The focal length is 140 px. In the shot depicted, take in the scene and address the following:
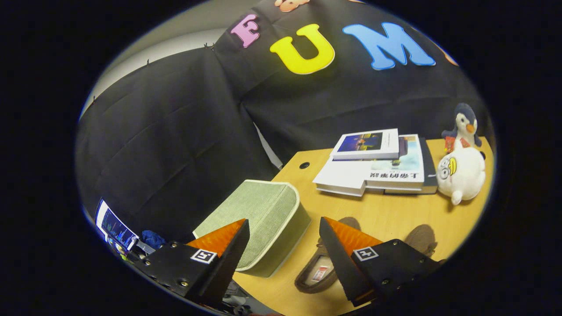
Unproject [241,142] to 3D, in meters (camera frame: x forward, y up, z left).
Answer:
(0.965, 0.170, 0.308)

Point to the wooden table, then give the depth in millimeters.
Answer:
[386,214], 286 millimeters

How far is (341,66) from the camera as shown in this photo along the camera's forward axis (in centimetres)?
45.8

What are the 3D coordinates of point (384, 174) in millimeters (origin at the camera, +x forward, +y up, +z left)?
(323, -33, -269)

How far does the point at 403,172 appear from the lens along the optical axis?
0.939ft

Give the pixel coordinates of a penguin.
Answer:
(462,125)

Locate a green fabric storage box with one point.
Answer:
(259, 219)

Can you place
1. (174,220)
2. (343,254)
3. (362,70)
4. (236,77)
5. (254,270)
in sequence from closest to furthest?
(343,254)
(254,270)
(362,70)
(174,220)
(236,77)

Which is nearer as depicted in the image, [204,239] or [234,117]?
[204,239]

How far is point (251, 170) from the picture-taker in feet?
3.385

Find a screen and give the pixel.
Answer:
[115, 228]

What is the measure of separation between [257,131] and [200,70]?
738mm

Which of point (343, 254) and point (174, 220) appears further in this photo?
point (174, 220)

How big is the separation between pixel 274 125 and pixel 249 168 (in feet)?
1.296

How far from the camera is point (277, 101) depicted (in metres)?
0.799

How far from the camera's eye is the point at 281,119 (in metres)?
0.875

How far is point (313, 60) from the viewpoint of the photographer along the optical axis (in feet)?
1.657

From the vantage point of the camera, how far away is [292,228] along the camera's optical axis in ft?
1.073

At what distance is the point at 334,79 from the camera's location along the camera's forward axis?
0.524 metres

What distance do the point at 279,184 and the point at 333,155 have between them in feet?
0.834

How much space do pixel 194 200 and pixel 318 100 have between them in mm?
973
